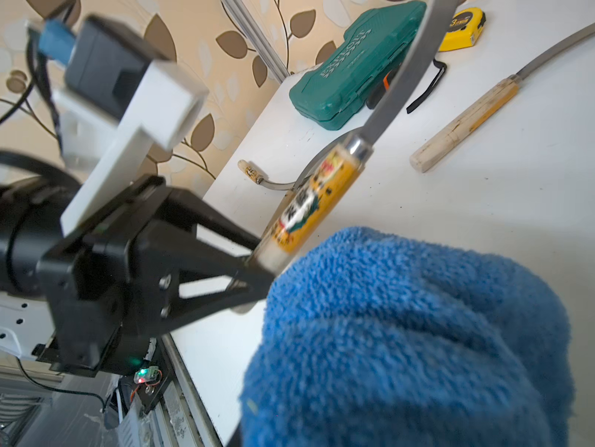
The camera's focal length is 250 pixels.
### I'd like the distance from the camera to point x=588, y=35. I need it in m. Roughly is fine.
~0.26 m

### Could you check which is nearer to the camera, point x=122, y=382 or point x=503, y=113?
point x=503, y=113

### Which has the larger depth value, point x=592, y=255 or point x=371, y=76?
point x=371, y=76

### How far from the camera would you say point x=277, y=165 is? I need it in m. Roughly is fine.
~0.53 m

